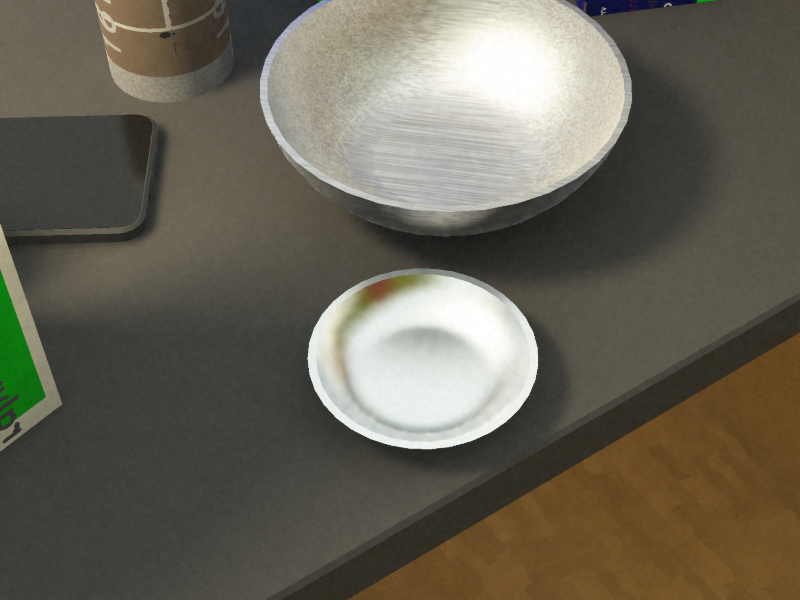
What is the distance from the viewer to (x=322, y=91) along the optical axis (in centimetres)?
57.2

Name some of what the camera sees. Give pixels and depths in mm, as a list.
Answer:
- bowl [445, 108]: 587 mm

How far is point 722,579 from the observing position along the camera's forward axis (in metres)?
1.166

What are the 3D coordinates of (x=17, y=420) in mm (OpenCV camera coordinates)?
(-139, 44, 469)

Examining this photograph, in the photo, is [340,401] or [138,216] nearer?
[340,401]

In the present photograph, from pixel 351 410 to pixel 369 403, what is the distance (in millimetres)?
10

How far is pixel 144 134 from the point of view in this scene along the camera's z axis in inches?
22.50

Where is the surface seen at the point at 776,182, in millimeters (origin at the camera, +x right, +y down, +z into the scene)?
(163, -51, 560)

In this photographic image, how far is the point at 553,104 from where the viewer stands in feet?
1.878

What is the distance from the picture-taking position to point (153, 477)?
46.4 cm

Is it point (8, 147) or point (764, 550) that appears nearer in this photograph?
point (8, 147)

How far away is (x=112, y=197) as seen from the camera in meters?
0.546

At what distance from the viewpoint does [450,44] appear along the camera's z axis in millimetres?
593

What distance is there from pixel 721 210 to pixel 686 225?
1.8 centimetres

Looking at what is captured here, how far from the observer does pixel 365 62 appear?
0.586 metres

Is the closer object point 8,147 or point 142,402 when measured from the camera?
point 142,402

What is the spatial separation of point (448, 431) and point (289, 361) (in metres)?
0.071

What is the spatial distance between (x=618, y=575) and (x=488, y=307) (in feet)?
2.403
